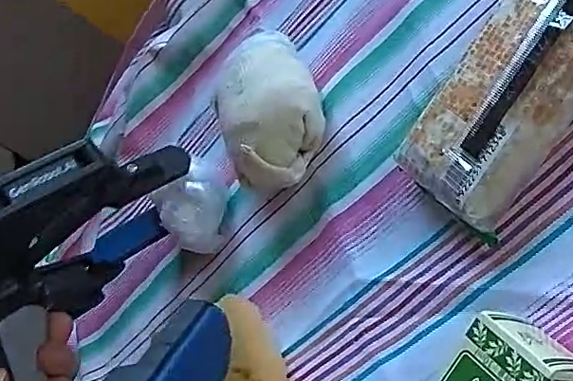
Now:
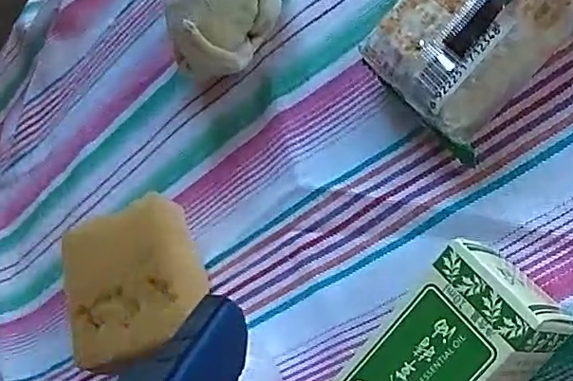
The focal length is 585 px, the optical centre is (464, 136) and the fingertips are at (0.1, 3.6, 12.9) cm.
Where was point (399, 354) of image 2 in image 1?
out of view
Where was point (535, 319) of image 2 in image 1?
[549, 370]
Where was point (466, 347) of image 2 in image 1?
out of view
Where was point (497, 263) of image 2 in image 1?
[519, 328]
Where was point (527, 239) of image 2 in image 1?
[548, 305]
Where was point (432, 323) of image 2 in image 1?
out of view
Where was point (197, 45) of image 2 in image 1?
[255, 165]
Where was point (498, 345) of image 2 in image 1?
out of view
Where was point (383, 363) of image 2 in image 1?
out of view
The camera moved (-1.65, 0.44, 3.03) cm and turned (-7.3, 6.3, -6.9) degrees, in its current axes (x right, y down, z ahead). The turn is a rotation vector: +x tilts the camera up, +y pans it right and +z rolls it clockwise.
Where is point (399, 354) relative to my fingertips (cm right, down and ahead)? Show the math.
Match in image 1: out of view, so can't triangulate
Estimated depth: about 13.5 cm
Right of the camera: about -1.6 cm
Down from the camera: about 5.3 cm
From the fingertips = (right, down, depth) - fingertips = (-1.6, 5.3, 13.5) - (0.1, 3.6, 12.9) = (-1.7, 1.7, 0.6) cm
Between the fingers? maybe
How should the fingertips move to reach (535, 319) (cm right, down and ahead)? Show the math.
Match in image 1: (549, 370)
Lens distortion: large, but it mostly cancels out here
With the camera's turn undone = (549, 370) rotated by (7.3, -6.3, 6.9) degrees = (459, 290)
Shift in x = 459 - 535 = -76 px
Pixels from centre = 459 - 464 = -5 px
Depth = (focal length * move right - pixels from centre * move ahead) / shift = (585 * (-1.65) - (-5) * 3.03) / (-76) = (-965.25 - (-15.15)) / (-76) = -950.1 / (-76) = 12.5 cm
Right of the camera: about 1.6 cm
Down from the camera: about 4.1 cm
From the fingertips = (right, down, depth) - fingertips = (1.6, 4.1, 12.5) - (0.1, 3.6, 12.9) = (1.5, 0.5, -0.4) cm
Between the fingers? yes
